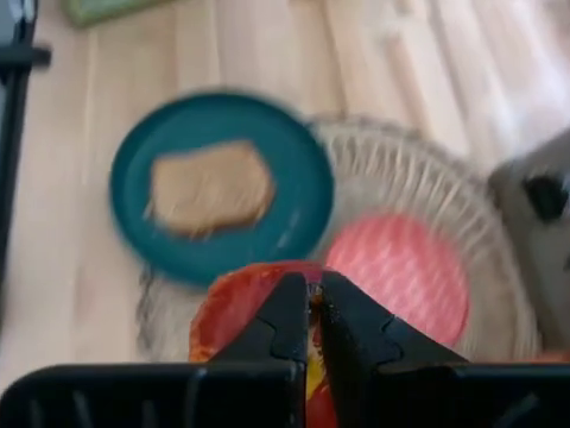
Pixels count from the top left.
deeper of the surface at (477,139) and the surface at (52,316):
the surface at (477,139)
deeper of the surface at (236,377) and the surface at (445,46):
the surface at (445,46)
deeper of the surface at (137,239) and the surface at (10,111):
the surface at (10,111)
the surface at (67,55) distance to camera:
41 centimetres
